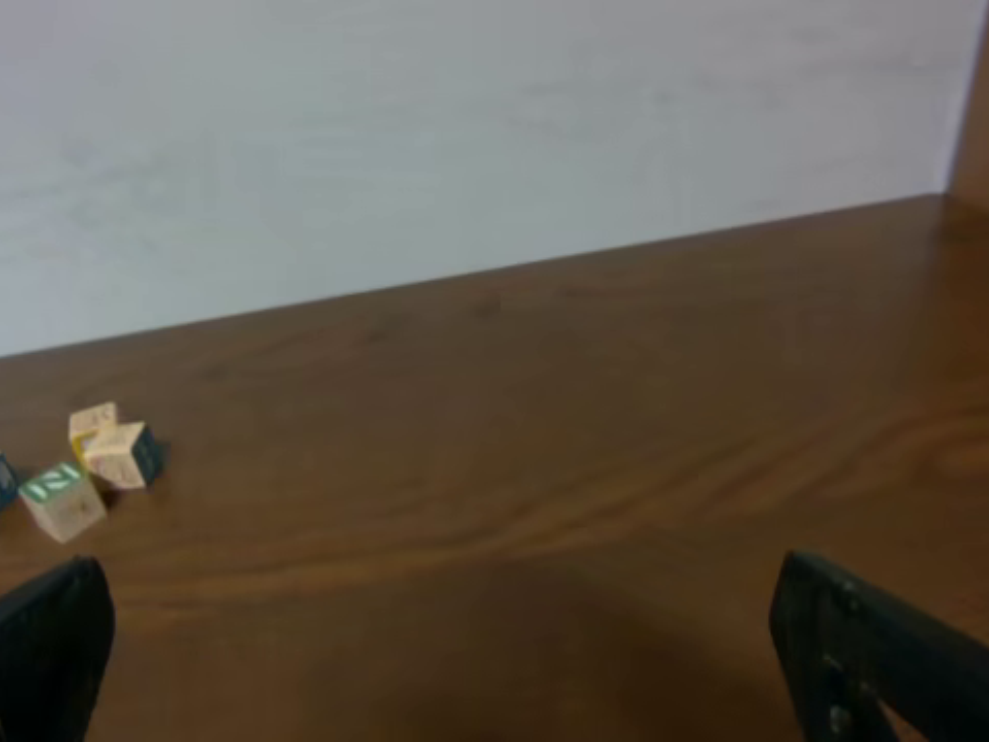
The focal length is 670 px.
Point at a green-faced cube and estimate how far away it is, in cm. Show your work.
Pixel: (60, 497)
Edge pixels: (46, 471), (79, 530)
Apparent span = √((79 - 46)² + (530 - 471)²) = 68 px
Actual span ≈ 3.9 cm
Distance from the camera = focal length · actual span / apparent span = 670 · 3.9 / 68 = 38.4 cm
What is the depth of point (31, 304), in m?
0.593
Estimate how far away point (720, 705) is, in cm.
24.4
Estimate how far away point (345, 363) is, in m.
0.507
